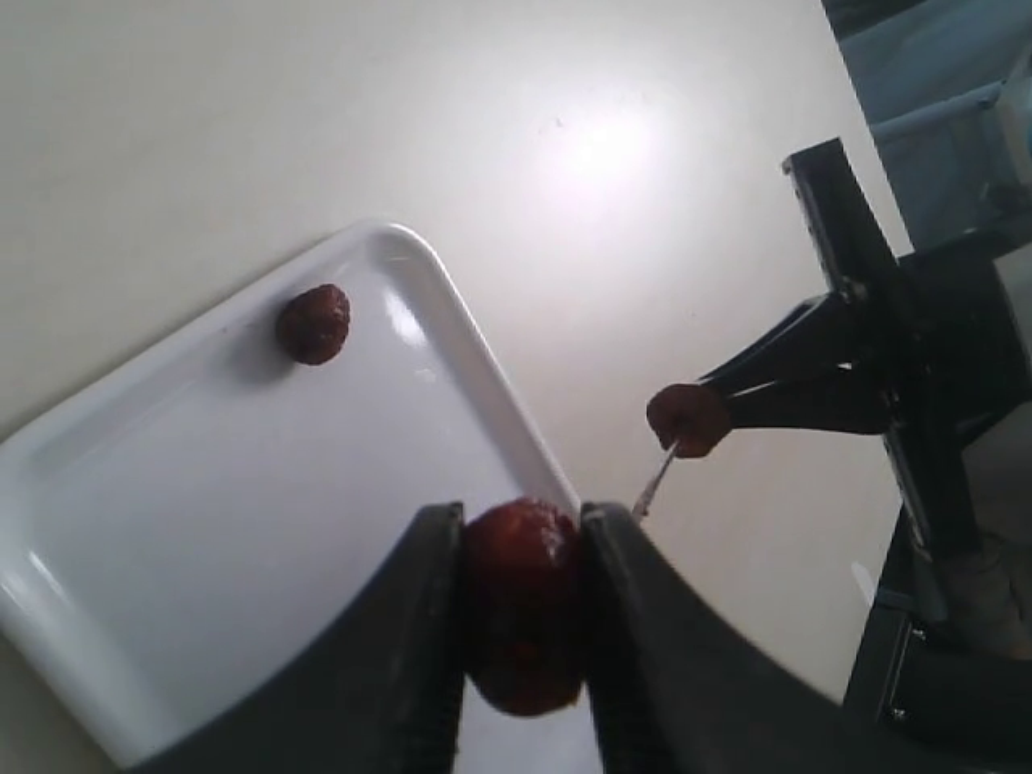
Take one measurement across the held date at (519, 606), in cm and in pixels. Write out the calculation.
Actual size ~ 2.9 cm
Opposite edges: (516, 500), (523, 716)
Apparent size = sqrt((523 - 516)**2 + (716 - 500)**2) = 216 px
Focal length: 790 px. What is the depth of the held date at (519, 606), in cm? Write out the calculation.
Distance from the camera = focal length * actual size / apparent size = 790 * 2.9 / 216 = 10.6 cm
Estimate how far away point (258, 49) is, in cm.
29.8
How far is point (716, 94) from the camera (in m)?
0.571
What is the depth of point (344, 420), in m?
0.293
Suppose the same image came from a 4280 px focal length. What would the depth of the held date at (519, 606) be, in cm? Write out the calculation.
Distance from the camera = focal length * actual size / apparent size = 4280 * 2.9 / 216 = 57.5 cm
